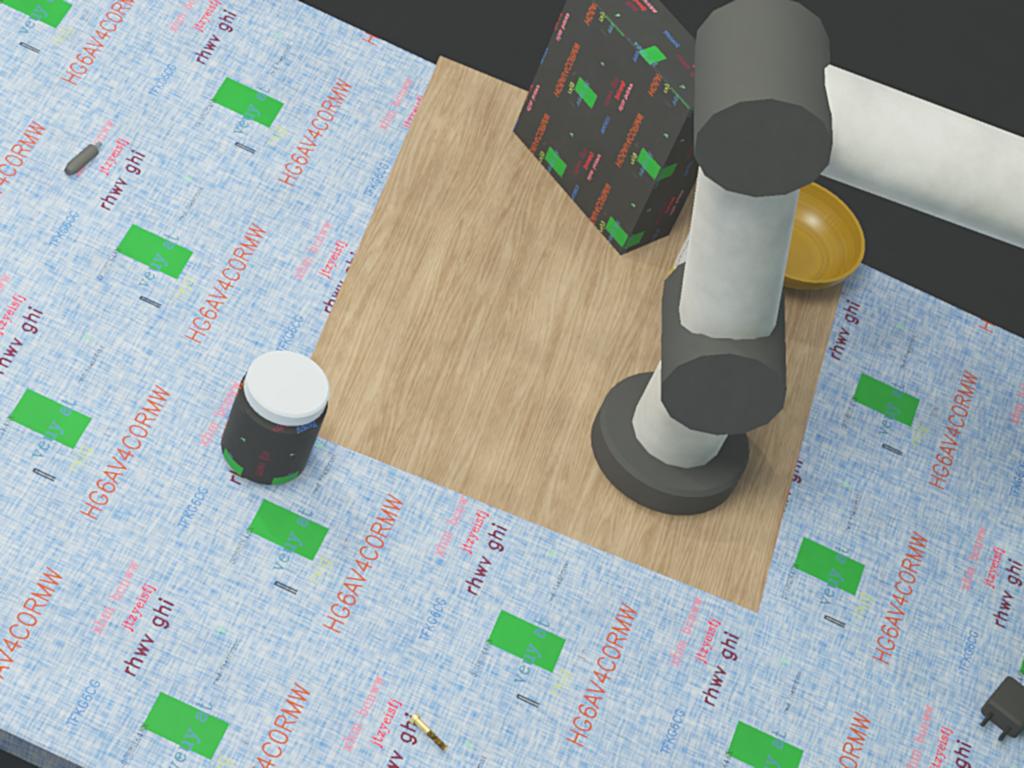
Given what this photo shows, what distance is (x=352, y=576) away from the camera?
240.9 centimetres

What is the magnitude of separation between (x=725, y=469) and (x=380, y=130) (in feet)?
1.557

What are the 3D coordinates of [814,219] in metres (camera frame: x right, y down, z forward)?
(0.288, -0.157, 2.812)

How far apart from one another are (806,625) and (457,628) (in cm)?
31.4

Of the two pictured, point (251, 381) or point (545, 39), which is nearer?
point (251, 381)

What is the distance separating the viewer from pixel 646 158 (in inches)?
104.26

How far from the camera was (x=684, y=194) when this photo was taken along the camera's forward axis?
2.711 m

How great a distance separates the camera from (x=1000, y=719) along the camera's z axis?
2.494 m

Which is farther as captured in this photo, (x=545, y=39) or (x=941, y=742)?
(x=545, y=39)

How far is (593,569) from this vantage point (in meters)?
2.485

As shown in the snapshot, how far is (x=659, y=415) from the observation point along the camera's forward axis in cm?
250.8

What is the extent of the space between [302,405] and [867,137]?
1.653 ft

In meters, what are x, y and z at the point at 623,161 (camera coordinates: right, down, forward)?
(0.101, -0.202, 2.675)

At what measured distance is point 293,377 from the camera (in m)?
2.395

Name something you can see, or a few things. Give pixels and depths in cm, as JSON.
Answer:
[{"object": "charger", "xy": [1006, 708], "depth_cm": 249.0}, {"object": "box", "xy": [617, 116], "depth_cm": 266.0}]

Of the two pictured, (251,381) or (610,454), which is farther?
(610,454)

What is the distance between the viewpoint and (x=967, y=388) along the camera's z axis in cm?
274.8

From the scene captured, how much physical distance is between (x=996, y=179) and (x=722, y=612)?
46.0 cm
